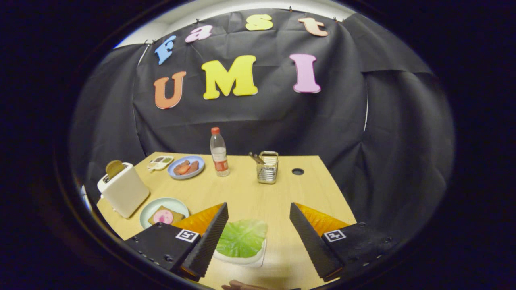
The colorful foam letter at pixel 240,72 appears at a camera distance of sixty-four centimetres.
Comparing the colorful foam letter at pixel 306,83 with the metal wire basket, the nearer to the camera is the metal wire basket.
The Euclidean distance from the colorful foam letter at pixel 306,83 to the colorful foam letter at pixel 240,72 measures thirty-nine centimetres.
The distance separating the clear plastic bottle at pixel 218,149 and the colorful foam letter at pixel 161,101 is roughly seventy-four centimetres.
